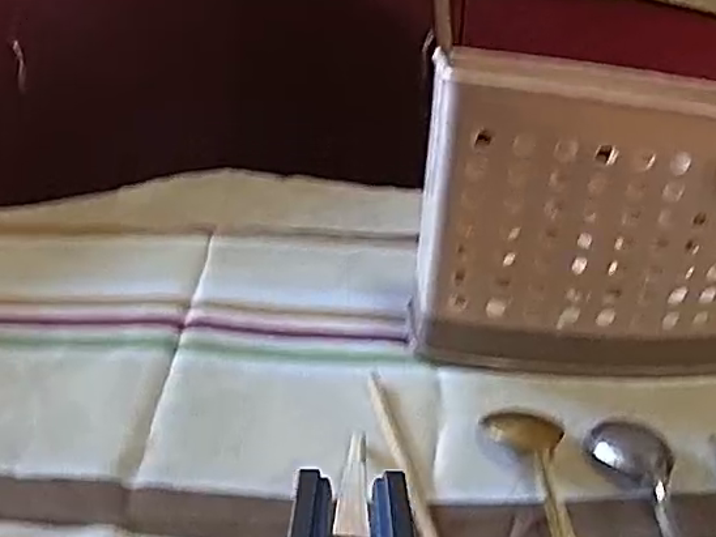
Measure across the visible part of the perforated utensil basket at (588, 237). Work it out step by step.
Actual size ≈ 15.7 cm
Edges: (588, 372), (617, 68)
Size in pixels = √((617 - 588)² + (372 - 68)²) = 305 px
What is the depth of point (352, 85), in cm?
98.5
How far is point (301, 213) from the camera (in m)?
0.57
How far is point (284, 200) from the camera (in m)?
0.60
